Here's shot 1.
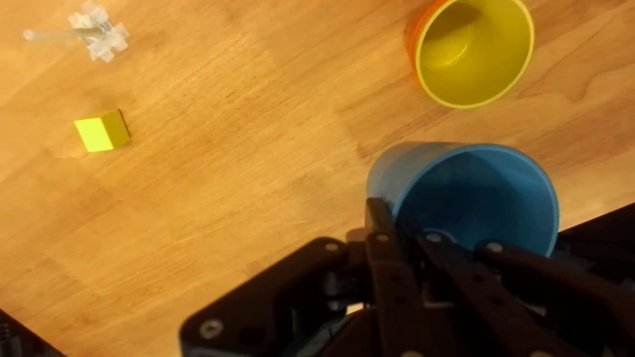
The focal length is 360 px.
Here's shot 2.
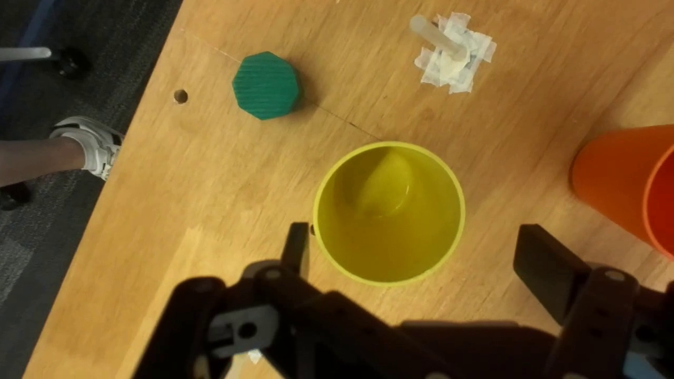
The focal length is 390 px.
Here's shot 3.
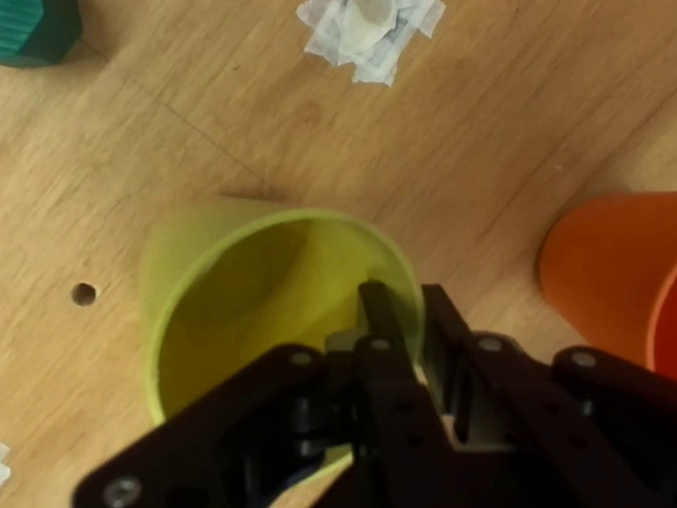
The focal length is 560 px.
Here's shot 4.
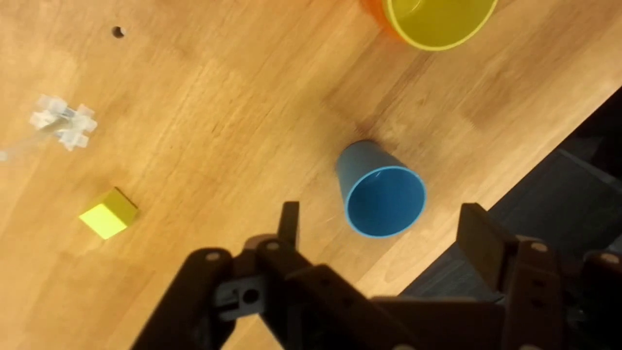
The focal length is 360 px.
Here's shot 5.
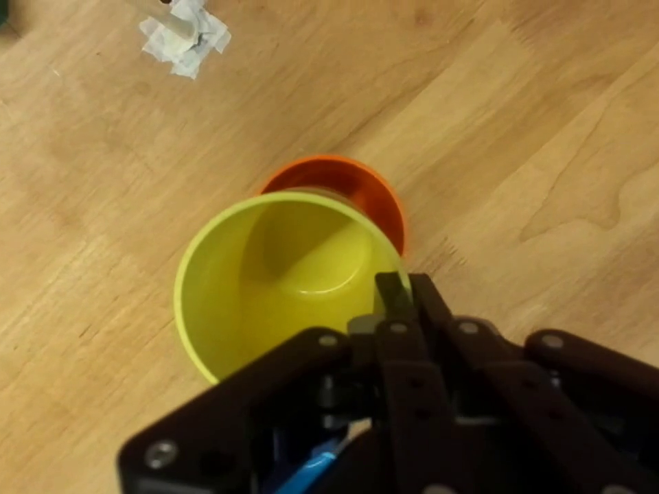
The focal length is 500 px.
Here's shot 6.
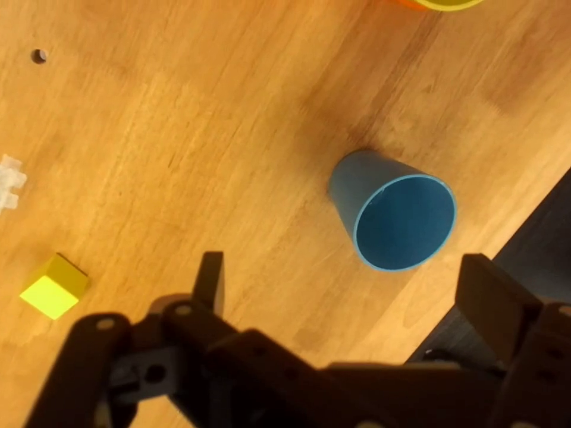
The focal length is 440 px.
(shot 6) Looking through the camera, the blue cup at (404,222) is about 0.36 m away.
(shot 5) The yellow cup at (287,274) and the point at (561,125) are 0.20 m apart.
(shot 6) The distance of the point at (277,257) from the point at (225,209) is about 0.07 m.
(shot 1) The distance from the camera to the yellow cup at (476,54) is 0.30 m.
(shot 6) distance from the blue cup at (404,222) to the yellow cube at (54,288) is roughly 0.28 m
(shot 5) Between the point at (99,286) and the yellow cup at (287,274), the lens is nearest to the yellow cup at (287,274).
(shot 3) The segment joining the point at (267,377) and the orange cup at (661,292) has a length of 0.11 m.
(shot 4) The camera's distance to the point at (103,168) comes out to 0.35 m.
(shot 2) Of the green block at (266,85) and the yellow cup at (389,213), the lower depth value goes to the green block.
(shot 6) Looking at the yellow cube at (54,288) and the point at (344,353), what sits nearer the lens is the yellow cube at (54,288).
